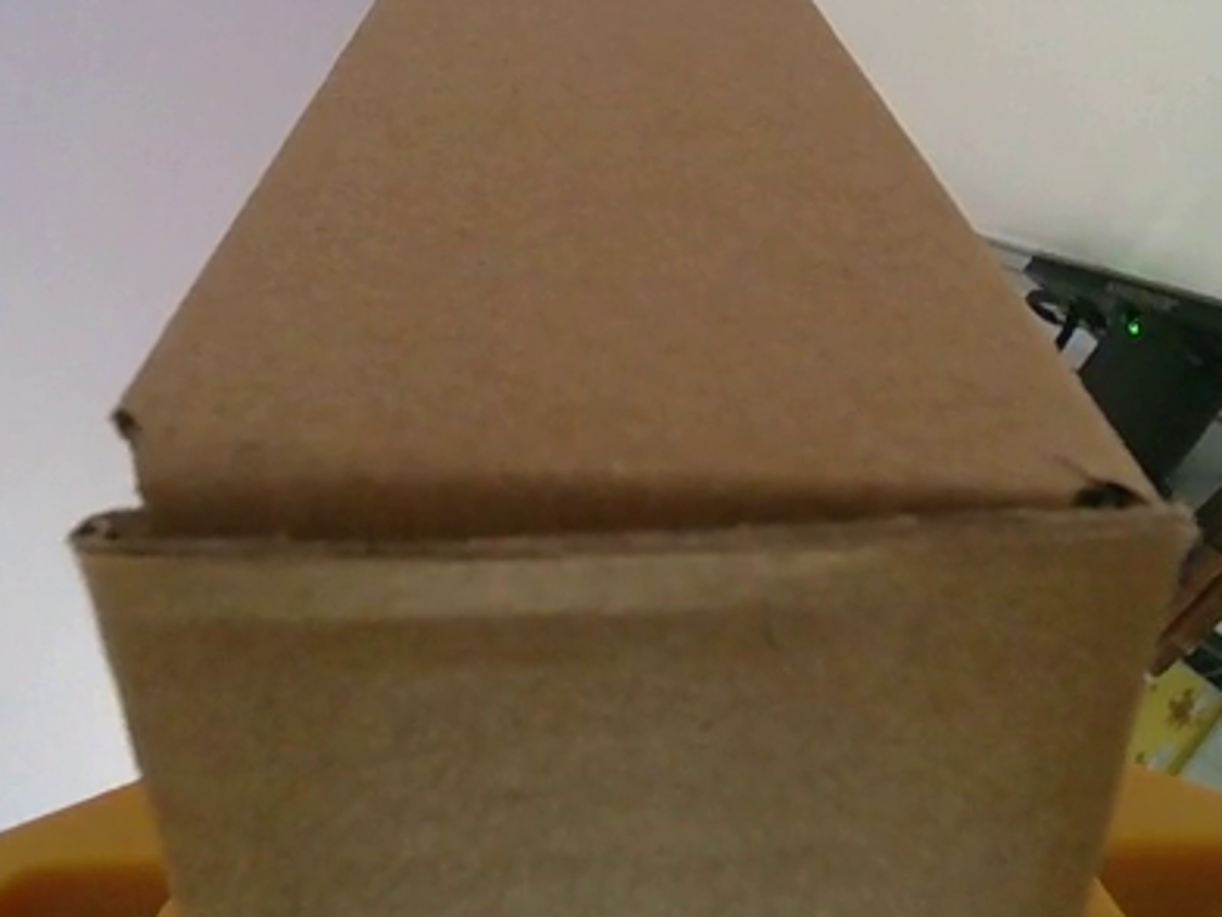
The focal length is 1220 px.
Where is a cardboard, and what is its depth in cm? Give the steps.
Position in the image: (628, 591)
Opposite edges: (141, 481), (1139, 477)
Size in pixels = sqrt((1139 - 141)**2 + (481 - 477)**2) = 998 px
Physical size ~ 4.1 cm
Depth = focal length * physical size / size in pixels = 1220 * 4.1 / 998 = 5.0 cm
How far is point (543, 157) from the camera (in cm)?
7.7
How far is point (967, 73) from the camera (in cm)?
46.4
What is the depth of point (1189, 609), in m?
0.501
